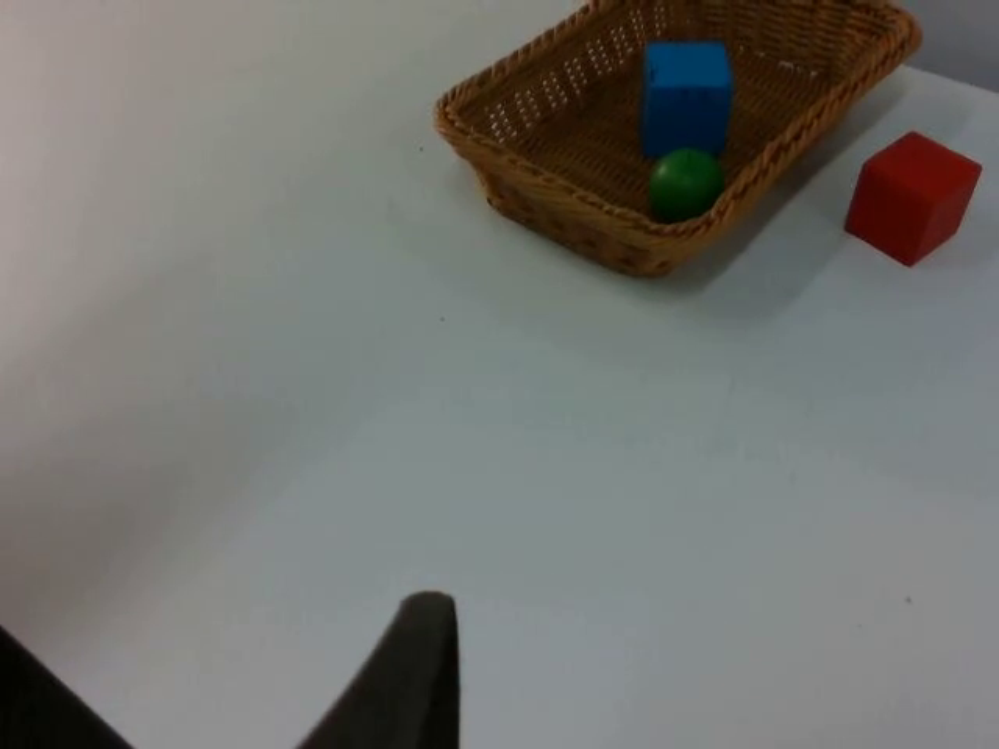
Tell me the width of the red cube at pixel (x=913, y=191) in the real world. Round it.
Answer:
roughly 7 cm
Which sits closer to the camera, the red cube at pixel (x=913, y=191) or the wicker basket at pixel (x=542, y=124), in this frame?
Answer:
Closer: the red cube
Depth of the green ball at pixel (x=689, y=178) from the viewer? Round it.
Answer:
54 cm from the camera.
From this vantage point, how far off is the blue cube at pixel (x=689, y=74)? Round it.
Answer:
58 cm, roughly.
